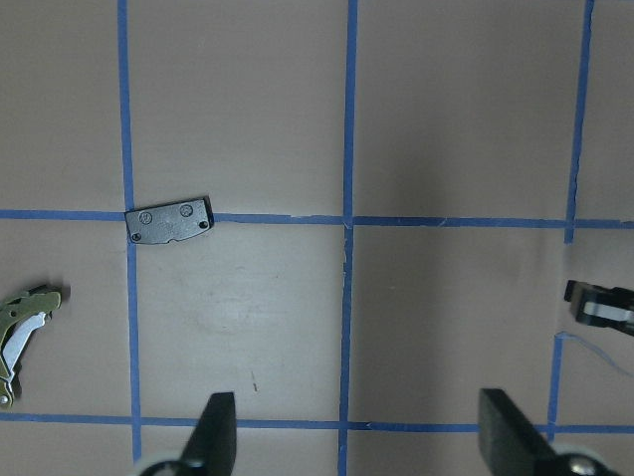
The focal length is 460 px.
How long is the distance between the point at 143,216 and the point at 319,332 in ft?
0.760

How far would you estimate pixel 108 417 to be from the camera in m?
0.540

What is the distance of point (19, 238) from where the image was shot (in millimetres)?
514

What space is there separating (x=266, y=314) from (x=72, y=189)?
0.253 metres

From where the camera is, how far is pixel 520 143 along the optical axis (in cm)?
49.4

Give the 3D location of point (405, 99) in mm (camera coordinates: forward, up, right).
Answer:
(490, 147, 94)

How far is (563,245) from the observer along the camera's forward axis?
0.507 metres

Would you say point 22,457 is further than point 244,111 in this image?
Yes

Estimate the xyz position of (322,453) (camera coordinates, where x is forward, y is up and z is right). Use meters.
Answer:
(0.542, -0.254, 0.007)

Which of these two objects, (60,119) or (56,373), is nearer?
(60,119)

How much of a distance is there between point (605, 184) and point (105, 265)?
55.6 centimetres

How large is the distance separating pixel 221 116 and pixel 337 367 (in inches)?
12.14

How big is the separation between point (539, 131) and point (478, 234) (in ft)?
0.414

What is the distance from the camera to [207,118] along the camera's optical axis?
1.624 ft

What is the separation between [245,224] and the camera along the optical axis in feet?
1.670

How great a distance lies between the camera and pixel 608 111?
1.602ft

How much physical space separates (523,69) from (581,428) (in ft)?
1.355

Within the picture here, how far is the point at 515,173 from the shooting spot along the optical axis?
1.634ft

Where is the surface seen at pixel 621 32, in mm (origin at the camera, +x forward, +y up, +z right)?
(478, 215, 318)

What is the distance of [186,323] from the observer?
524 millimetres
